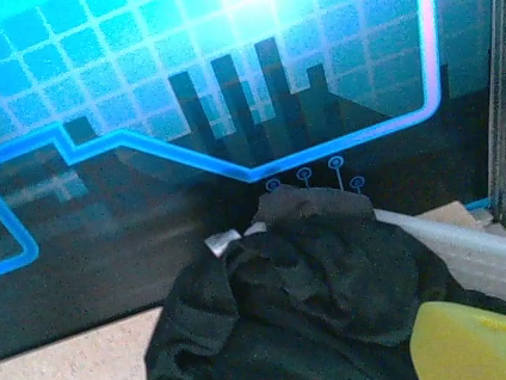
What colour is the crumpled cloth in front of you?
The crumpled cloth is black.
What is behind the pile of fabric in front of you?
A dark panel with a glowing blue graphic design
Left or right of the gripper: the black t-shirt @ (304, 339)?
Right
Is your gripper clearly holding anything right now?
No, I can't see the gripper clearly holding anything.
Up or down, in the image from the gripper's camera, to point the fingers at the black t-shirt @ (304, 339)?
Down
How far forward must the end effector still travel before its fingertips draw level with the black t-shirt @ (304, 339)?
Around 19.9 cm
